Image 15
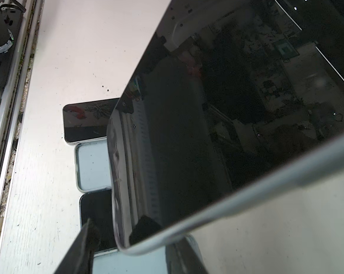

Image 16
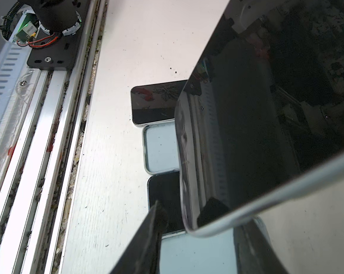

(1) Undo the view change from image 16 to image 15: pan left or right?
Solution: Left
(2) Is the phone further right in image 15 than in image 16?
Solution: No
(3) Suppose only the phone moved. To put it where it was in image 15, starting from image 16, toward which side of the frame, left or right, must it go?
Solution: Left
